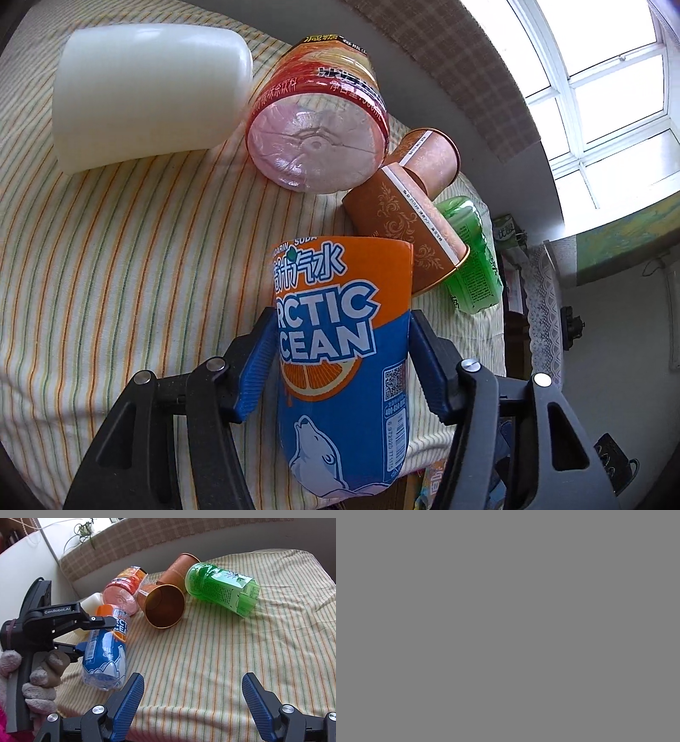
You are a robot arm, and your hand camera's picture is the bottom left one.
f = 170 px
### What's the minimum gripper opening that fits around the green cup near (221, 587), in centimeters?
In reality, the green cup near (221, 587) is 5.6 cm wide.

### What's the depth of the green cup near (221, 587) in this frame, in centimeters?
Measured from the camera, the green cup near (221, 587) is 24.2 cm away.

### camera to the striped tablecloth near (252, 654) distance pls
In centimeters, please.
The camera sees the striped tablecloth near (252, 654) at a depth of 20.8 cm.

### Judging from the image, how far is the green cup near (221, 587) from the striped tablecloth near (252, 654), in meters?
The vector from the green cup near (221, 587) to the striped tablecloth near (252, 654) has a length of 0.104 m.

